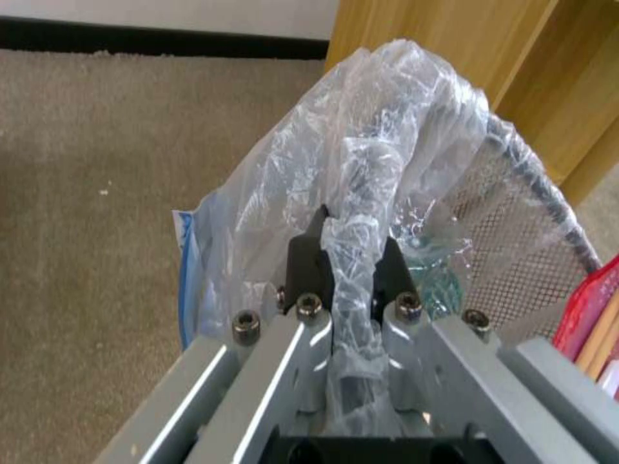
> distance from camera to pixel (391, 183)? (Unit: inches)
4.3 in
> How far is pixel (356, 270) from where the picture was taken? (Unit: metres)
0.102 m
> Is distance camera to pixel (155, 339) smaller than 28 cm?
nope
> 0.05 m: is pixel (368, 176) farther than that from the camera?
yep
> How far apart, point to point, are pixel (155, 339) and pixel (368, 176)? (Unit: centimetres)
39.9 cm
